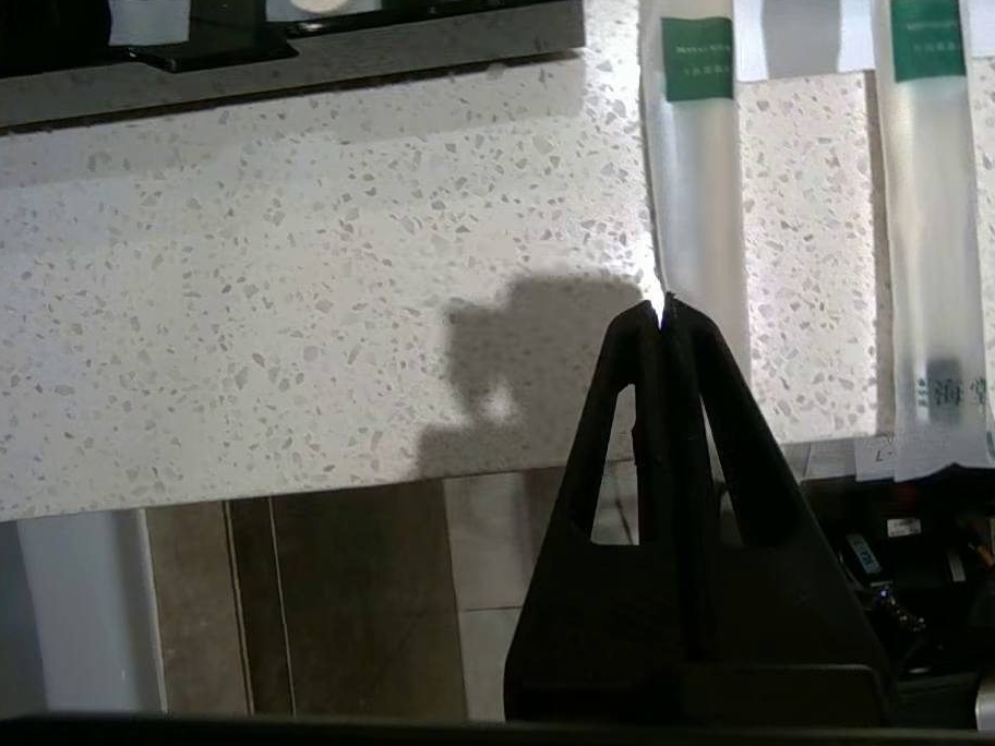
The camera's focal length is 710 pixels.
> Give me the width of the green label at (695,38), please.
2.3 cm
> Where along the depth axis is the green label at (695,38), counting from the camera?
23.8 cm
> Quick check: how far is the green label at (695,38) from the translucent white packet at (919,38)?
7.4 cm
